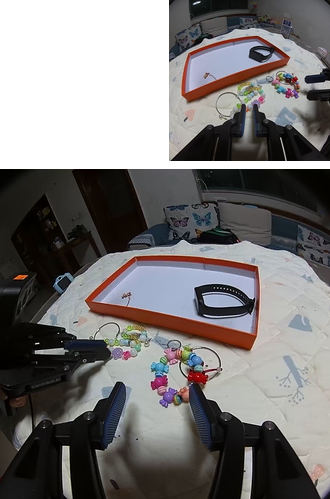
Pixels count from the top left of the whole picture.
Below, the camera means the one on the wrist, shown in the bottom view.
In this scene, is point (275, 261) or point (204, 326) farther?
point (275, 261)

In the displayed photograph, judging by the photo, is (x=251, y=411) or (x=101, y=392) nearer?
(x=251, y=411)

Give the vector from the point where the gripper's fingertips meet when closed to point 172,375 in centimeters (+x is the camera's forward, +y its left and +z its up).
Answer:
(4.8, -1.5, -0.2)

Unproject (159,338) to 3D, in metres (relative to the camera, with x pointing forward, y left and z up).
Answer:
(0.217, 0.008, -0.006)

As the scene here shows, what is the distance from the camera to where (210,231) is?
1283 millimetres

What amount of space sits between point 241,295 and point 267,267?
163 millimetres

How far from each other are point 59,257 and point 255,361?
99.24 inches

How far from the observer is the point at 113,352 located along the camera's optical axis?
20.8 centimetres

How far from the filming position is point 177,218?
4.629 feet

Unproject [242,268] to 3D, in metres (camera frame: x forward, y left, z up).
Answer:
(0.268, -0.158, 0.135)

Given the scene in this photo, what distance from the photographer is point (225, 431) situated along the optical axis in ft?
0.21

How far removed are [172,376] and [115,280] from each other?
267 millimetres

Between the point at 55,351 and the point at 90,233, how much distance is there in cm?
268.0

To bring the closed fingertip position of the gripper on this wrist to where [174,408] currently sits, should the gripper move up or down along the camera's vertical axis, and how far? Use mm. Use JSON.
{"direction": "down", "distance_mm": 31}

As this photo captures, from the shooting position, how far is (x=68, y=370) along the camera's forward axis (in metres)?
0.14

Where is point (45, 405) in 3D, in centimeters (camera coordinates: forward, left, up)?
(17.0, 18.4, -10.9)

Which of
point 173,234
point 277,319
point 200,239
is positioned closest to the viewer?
point 277,319

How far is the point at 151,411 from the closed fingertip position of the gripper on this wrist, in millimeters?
42

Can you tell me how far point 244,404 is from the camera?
13.2 centimetres

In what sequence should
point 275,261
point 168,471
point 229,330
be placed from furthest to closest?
point 275,261 → point 229,330 → point 168,471

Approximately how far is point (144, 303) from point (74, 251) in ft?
10.30

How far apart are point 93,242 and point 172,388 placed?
2.88 m

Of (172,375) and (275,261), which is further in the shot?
(275,261)

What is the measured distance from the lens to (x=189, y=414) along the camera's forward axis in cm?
14.0

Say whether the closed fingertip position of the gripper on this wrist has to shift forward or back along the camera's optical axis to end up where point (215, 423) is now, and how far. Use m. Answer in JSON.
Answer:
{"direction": "back", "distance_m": 0.056}

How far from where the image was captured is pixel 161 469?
0.10 metres

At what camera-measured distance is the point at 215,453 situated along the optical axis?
10.7cm
